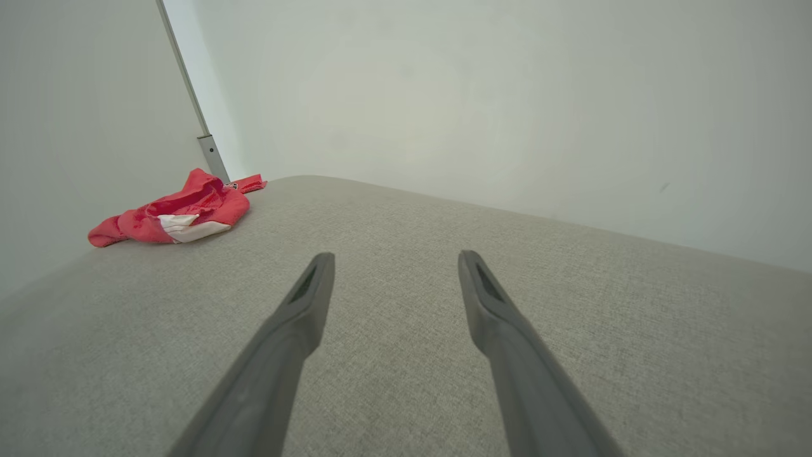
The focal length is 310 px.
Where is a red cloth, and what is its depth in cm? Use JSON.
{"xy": [207, 198], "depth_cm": 36.5}
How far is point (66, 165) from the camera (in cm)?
70.7
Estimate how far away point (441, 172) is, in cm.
56.0
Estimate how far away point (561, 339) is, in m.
0.166
